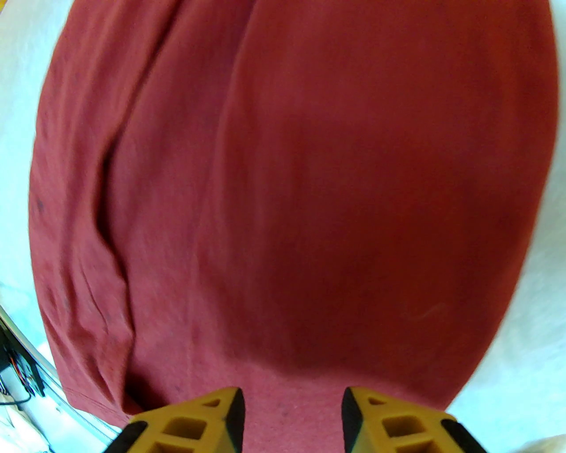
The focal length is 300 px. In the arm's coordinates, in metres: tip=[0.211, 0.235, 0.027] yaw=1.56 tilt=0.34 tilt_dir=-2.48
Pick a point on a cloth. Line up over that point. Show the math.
Cloth: pixel (309, 198)
Spot straight below the gripper: (301, 355)
Error right in the image: about 0.002 m
Error up in the image: about 0.060 m
Image right, in the arm's axes = (cos(yaw), sin(yaw)) = (cos(1.56), sin(1.56)) = (0.011, 1.000)
Image up, in the arm's axes = (-sin(yaw), cos(yaw)) = (-1.000, 0.011)
Move = error right * image right + error up * image up = 0.002 * (0.011, 1.000) + 0.060 * (-1.000, 0.011) = (-0.060, 0.003) m
Goal = tip + move = (0.211, 0.235) + (-0.060, 0.003) = (0.151, 0.238) m
Distance to move = sqrt((-0.060)^2 + 0.003^2) = 0.060 m
Lined up before the move (within 0.02 m)? 0.060 >= 0.02, so no
